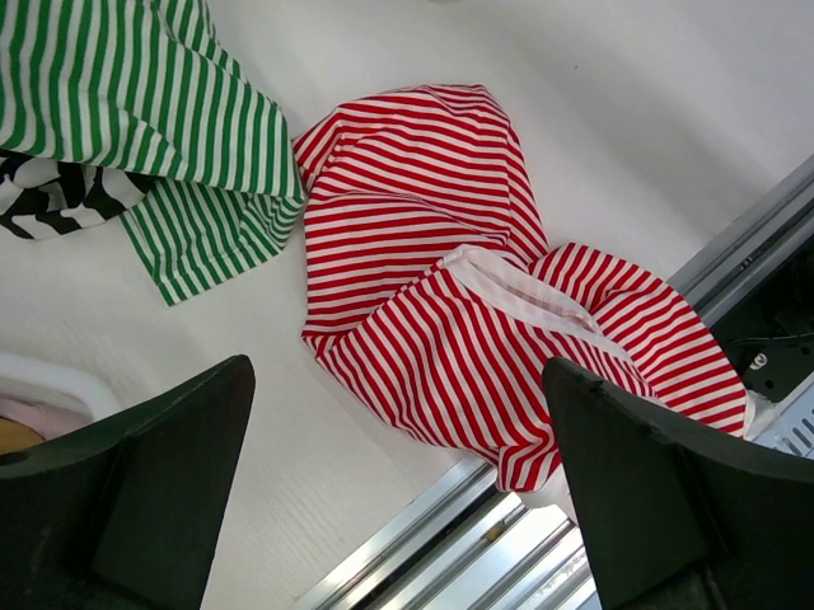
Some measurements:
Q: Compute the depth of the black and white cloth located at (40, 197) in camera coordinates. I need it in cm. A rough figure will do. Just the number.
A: 37
